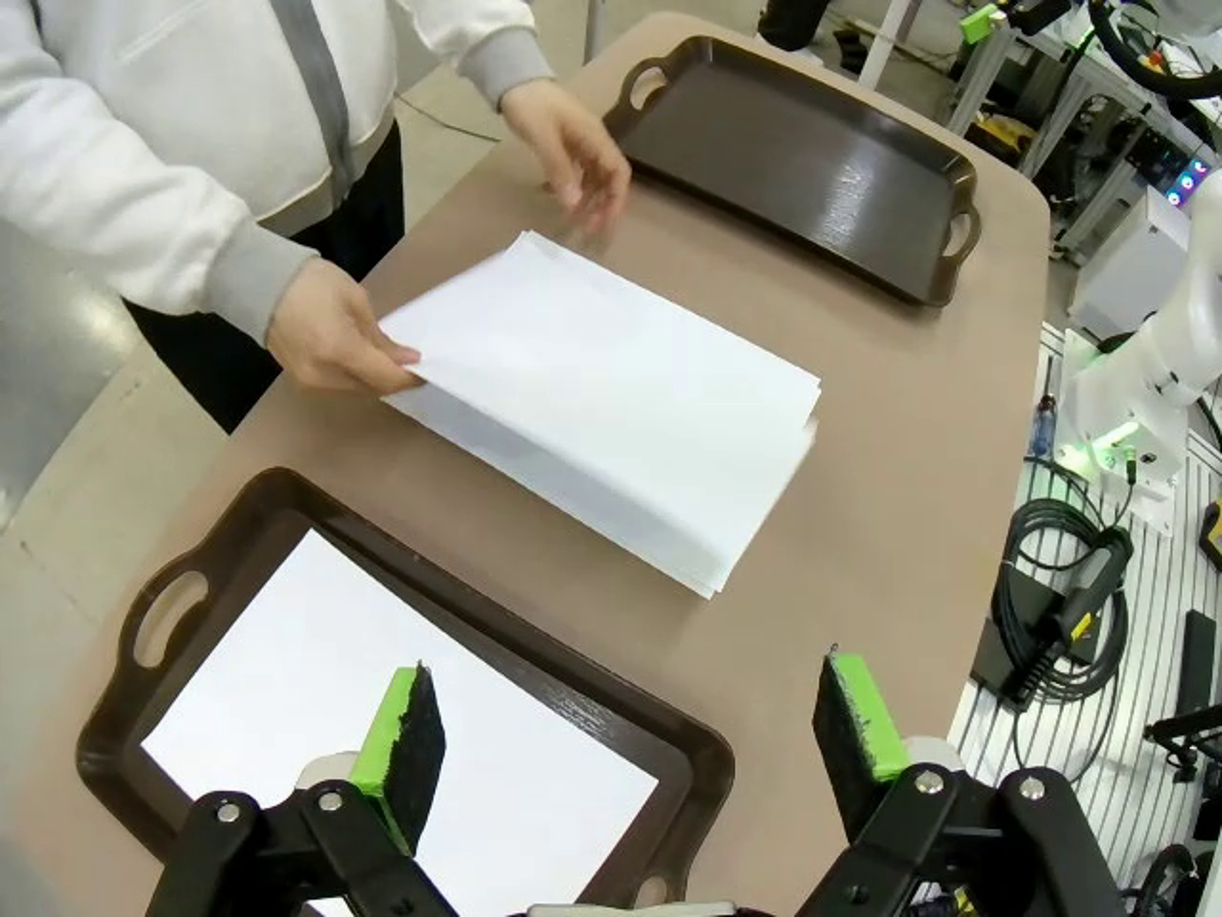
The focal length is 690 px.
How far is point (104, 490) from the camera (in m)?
1.327
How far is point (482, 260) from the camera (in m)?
0.587
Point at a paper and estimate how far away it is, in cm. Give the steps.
Position in the image: (676, 419)
Edges: (432, 291), (777, 496)
Size in the image = √((777 - 432)² + (496 - 291)²) = 401 px
Actual size ≈ 32.4 cm
Distance from the camera = focal length × actual size / size in the image = 690 × 32.4 / 401 = 55.8 cm
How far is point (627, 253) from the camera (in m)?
0.605
